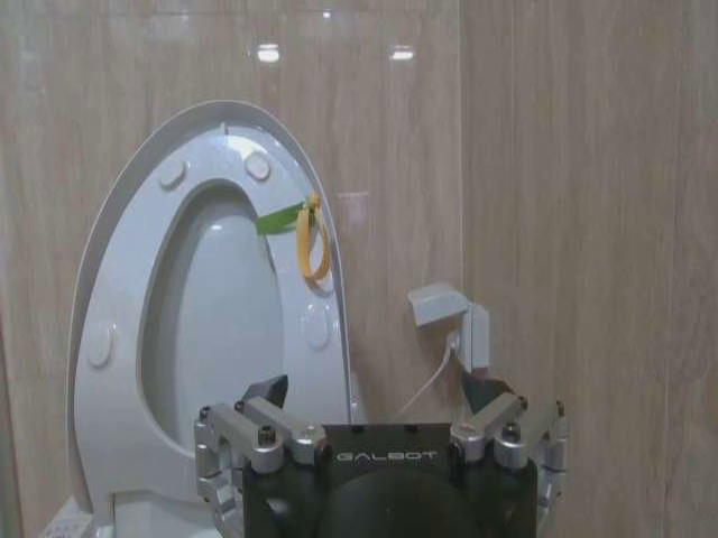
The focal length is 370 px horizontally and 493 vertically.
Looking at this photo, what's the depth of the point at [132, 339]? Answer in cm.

50.1 centimetres.

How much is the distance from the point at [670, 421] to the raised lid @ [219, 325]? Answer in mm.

562 millimetres.

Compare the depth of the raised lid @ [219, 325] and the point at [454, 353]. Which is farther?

The point at [454, 353].

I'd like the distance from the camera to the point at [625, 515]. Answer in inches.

14.7 inches.

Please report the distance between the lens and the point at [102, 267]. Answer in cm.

52.4 centimetres.

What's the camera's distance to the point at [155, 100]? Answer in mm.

795 millimetres.

